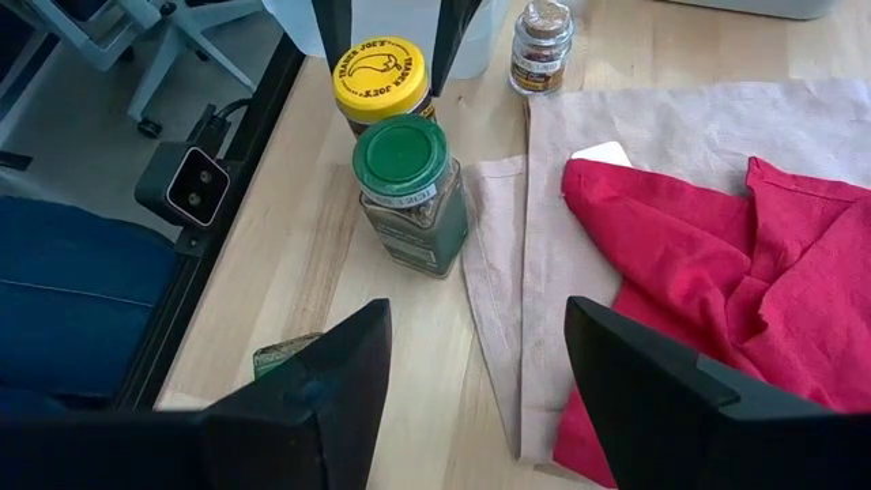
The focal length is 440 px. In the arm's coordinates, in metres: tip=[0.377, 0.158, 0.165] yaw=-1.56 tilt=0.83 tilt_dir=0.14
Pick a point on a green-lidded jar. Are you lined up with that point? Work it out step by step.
Green-lidded jar: at (406, 169)
Spot straight below the gripper: (492, 404)
Error right in the image ~ -0.032 m
Error up in the image ~ 0.086 m
Image right, in the arm's axes = (cos(yaw), sin(yaw)) = (cos(-1.56), sin(-1.56)) = (0.011, -1.000)
Image up, in the arm's axes = (-sin(yaw), cos(yaw)) = (1.000, 0.011)
Move = error right * image right + error up * image up = -0.032 * (0.011, -1.000) + 0.086 * (1.000, 0.011) = (0.086, 0.033) m
Goal = tip + move = (0.377, 0.158) + (0.086, 0.033) = (0.463, 0.191) m
Length of the move = sqrt(0.086**2 + 0.033**2) = 0.092 m
Lined up (within 0.02 m)? 0.092 >= 0.02, so no
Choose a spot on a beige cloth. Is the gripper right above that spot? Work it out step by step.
Beige cloth: at (690, 131)
Spot straight below the gripper: (492, 404)
Error right in the image ~ 0.146 m
Error up in the image ~ 0.175 m
Image right, in the arm's axes = (cos(yaw), sin(yaw)) = (cos(-1.56), sin(-1.56)) = (0.011, -1.000)
Image up, in the arm's axes = (-sin(yaw), cos(yaw)) = (1.000, 0.011)
Move = error right * image right + error up * image up = 0.146 * (0.011, -1.000) + 0.175 * (1.000, 0.011) = (0.177, -0.144) m
Goal = tip + move = (0.377, 0.158) + (0.177, -0.144) = (0.554, 0.014) m
Length of the move = sqrt(0.177**2 + (-0.144)**2) = 0.228 m
Lined up (within 0.02 m)? 0.228 >= 0.02, so no
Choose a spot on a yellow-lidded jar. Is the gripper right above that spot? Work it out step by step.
Yellow-lidded jar: at (379, 74)
Spot straight below the gripper: (492, 404)
Error right in the image ~ -0.045 m
Error up in the image ~ 0.139 m
Image right, in the arm's axes = (cos(yaw), sin(yaw)) = (cos(-1.56), sin(-1.56)) = (0.011, -1.000)
Image up, in the arm's axes = (-sin(yaw), cos(yaw)) = (1.000, 0.011)
Move = error right * image right + error up * image up = -0.045 * (0.011, -1.000) + 0.139 * (1.000, 0.011) = (0.139, 0.047) m
Goal = tip + move = (0.377, 0.158) + (0.139, 0.047) = (0.516, 0.205) m
Length of the move = sqrt(0.139**2 + 0.047**2) = 0.147 m
Lined up (within 0.02 m)? 0.147 >= 0.02, so no
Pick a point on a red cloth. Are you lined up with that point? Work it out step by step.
Red cloth: at (745, 267)
Spot straight below the gripper: (492, 404)
Error right in the image ~ 0.146 m
Error up in the image ~ 0.068 m
Image right, in the arm's axes = (cos(yaw), sin(yaw)) = (cos(-1.56), sin(-1.56)) = (0.011, -1.000)
Image up, in the arm's axes = (-sin(yaw), cos(yaw)) = (1.000, 0.011)
Move = error right * image right + error up * image up = 0.146 * (0.011, -1.000) + 0.068 * (1.000, 0.011) = (0.070, -0.145) m
Goal = tip + move = (0.377, 0.158) + (0.070, -0.145) = (0.447, 0.013) m
Length of the move = sqrt(0.070**2 + (-0.145)**2) = 0.161 m
Lined up (within 0.02 m)? 0.161 >= 0.02, so no
